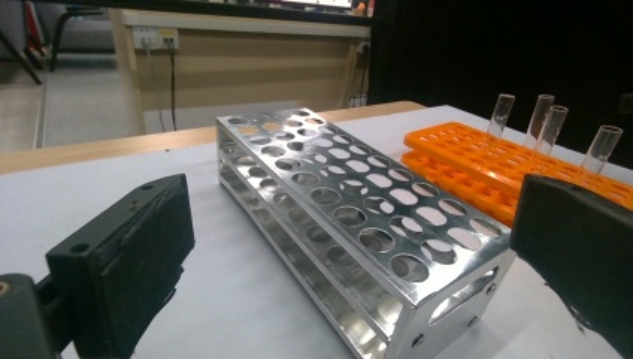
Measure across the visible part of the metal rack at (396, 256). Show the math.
True size ≈ 25.4 cm
Edge pixels: (220, 166), (476, 318)
Apparent size = √((476 - 220)² + (318 - 166)²) = 298 px
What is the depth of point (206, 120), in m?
1.638
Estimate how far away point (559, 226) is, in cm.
7.6
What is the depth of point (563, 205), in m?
0.075
